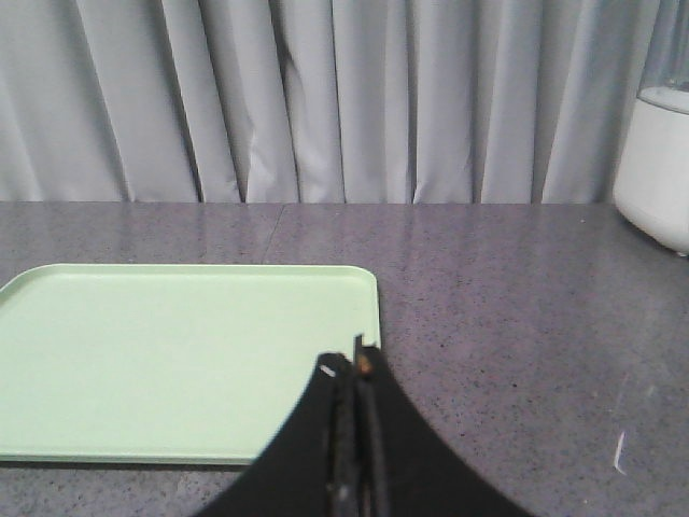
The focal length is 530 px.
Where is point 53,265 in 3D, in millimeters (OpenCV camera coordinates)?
(-314, 21, 584)

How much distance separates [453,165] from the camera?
2.583 ft

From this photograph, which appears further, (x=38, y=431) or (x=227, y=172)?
(x=227, y=172)

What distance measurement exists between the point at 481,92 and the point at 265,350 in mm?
500

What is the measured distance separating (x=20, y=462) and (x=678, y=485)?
0.421m

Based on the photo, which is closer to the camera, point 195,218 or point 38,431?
point 38,431

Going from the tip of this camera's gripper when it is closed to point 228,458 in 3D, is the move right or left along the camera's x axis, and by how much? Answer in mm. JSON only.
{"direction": "left", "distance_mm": 75}

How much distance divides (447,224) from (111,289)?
1.383ft

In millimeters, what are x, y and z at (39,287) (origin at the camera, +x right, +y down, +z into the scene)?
(-319, 43, 566)

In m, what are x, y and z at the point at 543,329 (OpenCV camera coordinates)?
(0.184, 0.075, 0.485)

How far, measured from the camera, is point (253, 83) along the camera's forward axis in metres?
0.742

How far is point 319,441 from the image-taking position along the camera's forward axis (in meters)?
0.078

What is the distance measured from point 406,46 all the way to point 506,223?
27.5 cm

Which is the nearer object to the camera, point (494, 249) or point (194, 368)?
point (194, 368)

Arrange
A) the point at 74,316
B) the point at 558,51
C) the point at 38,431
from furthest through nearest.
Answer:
1. the point at 558,51
2. the point at 74,316
3. the point at 38,431

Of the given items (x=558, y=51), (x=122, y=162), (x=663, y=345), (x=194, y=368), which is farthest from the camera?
(x=122, y=162)

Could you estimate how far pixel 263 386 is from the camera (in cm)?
41.4

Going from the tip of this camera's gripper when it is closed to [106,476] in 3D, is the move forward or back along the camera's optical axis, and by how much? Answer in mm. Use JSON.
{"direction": "forward", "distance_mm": 226}

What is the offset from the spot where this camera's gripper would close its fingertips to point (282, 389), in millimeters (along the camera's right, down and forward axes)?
(-48, 79, 294)

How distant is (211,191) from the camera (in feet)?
2.661

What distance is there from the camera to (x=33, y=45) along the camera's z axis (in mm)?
727

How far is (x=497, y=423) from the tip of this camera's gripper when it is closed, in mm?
299

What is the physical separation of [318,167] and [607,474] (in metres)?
0.563

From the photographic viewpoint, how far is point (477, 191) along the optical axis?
0.813m

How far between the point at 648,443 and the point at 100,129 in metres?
0.762

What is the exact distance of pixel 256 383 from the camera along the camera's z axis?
1.368 ft

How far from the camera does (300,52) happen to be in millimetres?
729
